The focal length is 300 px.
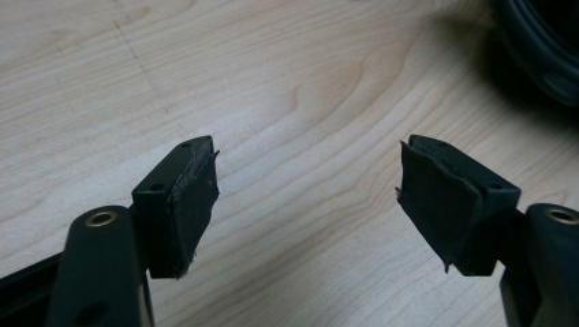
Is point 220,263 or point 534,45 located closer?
point 220,263

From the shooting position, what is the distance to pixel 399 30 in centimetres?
21.1

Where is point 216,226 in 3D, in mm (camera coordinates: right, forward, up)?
(-33, 133, -28)

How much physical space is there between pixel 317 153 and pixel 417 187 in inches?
2.73

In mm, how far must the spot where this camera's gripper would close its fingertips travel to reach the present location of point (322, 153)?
52

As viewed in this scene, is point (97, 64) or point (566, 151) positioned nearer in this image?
point (97, 64)

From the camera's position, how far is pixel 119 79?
0.159 metres

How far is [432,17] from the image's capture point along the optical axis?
224 millimetres

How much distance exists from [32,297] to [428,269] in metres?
0.144

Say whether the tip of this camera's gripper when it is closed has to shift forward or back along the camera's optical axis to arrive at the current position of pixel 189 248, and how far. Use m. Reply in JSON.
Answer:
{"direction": "back", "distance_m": 0.028}

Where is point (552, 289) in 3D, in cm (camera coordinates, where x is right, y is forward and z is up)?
(4.6, 5.2, -2.2)

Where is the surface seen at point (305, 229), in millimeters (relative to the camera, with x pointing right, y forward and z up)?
(7, 139, -31)

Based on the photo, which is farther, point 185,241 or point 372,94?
point 372,94

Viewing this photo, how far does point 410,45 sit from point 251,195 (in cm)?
15.5

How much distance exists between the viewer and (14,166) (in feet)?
0.431

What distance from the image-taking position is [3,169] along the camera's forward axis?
13.0cm

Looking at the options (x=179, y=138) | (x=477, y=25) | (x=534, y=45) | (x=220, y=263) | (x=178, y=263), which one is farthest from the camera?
(x=477, y=25)

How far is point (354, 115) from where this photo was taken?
6.77 inches

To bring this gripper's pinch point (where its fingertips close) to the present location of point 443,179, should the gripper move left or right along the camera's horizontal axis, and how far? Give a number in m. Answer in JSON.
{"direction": "right", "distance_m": 0.038}

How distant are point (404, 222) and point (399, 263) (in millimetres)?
21

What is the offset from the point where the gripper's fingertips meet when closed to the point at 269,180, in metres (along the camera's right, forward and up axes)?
(-0.015, 0.039, -0.013)

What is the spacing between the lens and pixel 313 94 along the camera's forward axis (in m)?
0.174

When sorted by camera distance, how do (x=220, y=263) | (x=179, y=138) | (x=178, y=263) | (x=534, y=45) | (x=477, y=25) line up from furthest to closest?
(x=477, y=25), (x=534, y=45), (x=179, y=138), (x=220, y=263), (x=178, y=263)

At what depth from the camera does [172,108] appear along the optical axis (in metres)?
0.156

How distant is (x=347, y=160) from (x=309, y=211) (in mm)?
37

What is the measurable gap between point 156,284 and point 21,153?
0.290 feet

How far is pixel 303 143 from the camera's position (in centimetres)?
15.9
